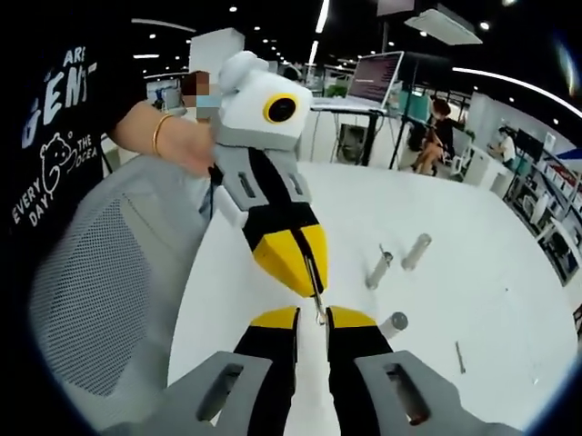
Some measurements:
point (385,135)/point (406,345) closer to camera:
Point (406,345)
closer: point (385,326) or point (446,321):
Point (385,326)
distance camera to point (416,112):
1301 millimeters
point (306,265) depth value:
118 millimeters
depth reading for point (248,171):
136 millimeters
